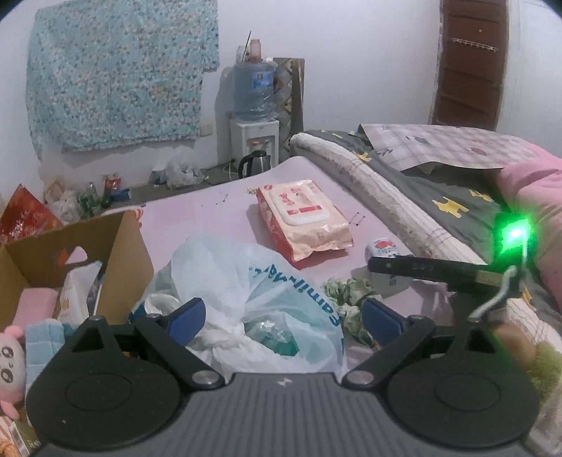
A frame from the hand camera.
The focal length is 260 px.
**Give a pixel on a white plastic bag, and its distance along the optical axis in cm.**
(253, 302), 23 cm

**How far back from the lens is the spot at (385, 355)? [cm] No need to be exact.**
7 cm

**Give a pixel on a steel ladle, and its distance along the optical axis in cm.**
Can't see any steel ladle

